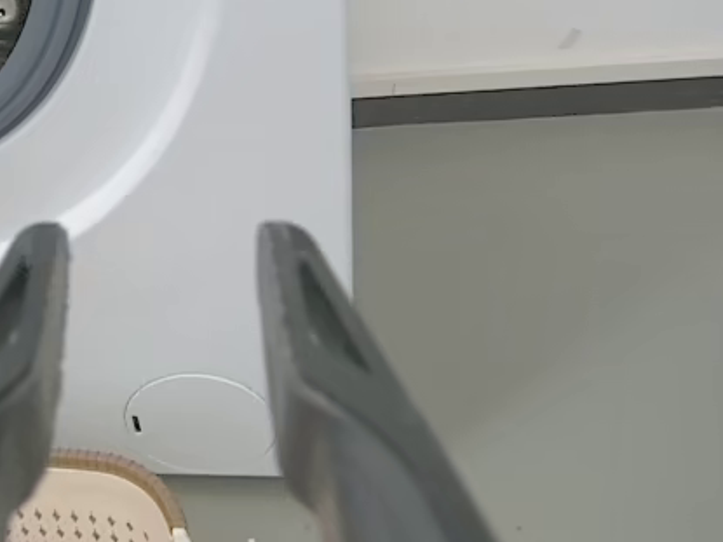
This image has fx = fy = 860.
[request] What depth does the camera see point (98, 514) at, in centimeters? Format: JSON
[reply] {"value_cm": 55.5}
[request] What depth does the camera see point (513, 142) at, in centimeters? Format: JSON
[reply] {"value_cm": 112.5}
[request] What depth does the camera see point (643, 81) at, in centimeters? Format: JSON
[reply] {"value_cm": 113.1}
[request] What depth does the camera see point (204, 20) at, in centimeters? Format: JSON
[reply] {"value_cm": 45.2}
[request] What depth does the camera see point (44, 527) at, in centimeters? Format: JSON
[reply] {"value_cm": 56.4}
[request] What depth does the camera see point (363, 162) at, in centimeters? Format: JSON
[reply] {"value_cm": 109.9}
